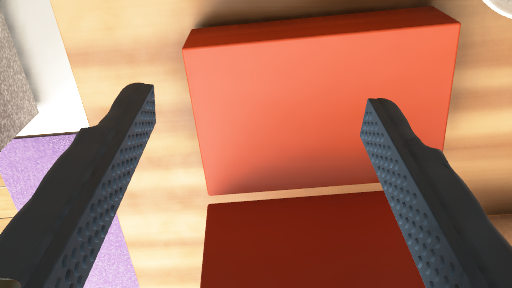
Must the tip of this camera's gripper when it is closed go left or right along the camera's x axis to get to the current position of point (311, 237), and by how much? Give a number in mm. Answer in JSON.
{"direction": "right", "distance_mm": 37}

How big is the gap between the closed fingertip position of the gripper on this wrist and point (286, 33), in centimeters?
13.4

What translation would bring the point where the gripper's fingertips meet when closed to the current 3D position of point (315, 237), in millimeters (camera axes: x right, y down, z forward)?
(40, 78, 129)

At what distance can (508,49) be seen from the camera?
0.331 m

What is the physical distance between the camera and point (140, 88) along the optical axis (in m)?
0.156

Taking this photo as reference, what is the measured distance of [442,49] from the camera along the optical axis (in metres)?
0.280

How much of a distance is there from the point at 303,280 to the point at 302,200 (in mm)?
68

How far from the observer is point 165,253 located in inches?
17.09

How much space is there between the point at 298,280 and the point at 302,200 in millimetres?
68

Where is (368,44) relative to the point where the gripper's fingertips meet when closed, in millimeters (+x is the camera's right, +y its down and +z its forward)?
(71, -51, 110)

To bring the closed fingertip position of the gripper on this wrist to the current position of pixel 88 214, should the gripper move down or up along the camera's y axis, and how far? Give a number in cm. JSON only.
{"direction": "down", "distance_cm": 2.9}

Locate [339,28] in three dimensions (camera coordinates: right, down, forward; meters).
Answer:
(0.055, -0.076, 0.284)

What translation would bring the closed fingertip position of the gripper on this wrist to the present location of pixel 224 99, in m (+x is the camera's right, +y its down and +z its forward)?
(-0.023, -0.018, 0.129)

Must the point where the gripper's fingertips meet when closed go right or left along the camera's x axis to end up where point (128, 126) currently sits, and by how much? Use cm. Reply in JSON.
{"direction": "left", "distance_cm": 4.1}

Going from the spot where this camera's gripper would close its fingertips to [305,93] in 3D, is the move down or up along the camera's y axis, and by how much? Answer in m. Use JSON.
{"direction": "up", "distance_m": 0.022}

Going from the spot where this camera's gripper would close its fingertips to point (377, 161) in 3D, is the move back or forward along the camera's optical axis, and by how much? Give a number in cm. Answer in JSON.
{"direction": "back", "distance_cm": 2.0}

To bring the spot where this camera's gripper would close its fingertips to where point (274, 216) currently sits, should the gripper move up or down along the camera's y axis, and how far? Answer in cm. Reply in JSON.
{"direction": "down", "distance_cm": 6.6}

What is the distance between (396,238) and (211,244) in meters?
0.127

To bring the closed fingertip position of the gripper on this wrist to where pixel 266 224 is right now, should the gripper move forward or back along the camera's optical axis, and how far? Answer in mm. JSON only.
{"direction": "forward", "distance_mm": 142}

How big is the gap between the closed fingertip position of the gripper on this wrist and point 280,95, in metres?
0.130
